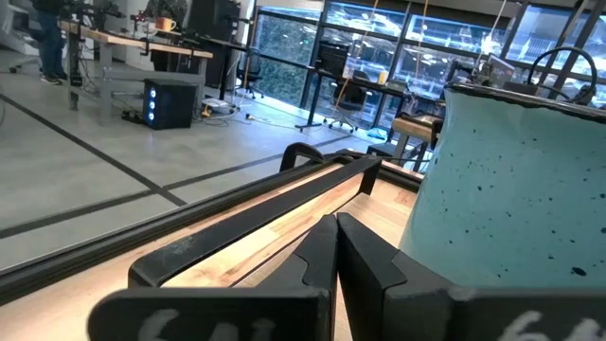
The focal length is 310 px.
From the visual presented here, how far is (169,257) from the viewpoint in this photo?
8.3cm

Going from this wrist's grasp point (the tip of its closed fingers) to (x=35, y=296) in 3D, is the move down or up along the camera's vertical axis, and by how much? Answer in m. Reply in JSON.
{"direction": "down", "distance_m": 0.084}

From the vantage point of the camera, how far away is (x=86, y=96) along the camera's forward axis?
3.135 m

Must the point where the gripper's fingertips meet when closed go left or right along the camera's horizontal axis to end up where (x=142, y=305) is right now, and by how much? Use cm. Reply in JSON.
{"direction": "left", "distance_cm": 2.9}

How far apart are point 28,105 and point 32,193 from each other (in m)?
1.916

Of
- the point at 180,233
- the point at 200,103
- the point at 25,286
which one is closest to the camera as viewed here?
the point at 25,286

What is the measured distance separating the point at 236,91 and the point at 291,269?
19.771 feet

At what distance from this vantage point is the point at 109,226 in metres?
1.670

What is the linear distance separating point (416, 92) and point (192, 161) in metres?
3.452

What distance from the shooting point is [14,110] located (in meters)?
2.865

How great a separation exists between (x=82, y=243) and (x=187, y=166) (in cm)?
246.3

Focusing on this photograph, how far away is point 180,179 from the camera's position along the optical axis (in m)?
2.385

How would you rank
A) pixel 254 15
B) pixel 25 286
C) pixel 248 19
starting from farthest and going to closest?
1. pixel 254 15
2. pixel 248 19
3. pixel 25 286

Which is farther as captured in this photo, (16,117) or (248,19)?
(248,19)

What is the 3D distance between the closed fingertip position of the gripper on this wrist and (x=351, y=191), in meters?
0.555

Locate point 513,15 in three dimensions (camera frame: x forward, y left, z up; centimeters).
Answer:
(395.2, -270.2, 205.8)

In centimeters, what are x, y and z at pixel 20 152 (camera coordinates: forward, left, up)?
(218.4, 205.5, 15.6)

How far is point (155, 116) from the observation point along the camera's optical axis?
324.4 centimetres

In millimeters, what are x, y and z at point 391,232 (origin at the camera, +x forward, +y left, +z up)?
(527, -147, -101)

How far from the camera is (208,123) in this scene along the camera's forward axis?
12.991ft

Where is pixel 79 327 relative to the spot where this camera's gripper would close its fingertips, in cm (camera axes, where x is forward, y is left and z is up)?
(13.3, 19.2, -10.4)

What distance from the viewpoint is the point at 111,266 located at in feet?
1.005

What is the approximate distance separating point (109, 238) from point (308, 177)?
0.413 m

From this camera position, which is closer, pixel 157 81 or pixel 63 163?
pixel 63 163

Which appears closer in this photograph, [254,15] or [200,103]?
[200,103]

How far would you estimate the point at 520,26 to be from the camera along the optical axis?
395.0 cm

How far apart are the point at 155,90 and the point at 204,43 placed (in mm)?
1124
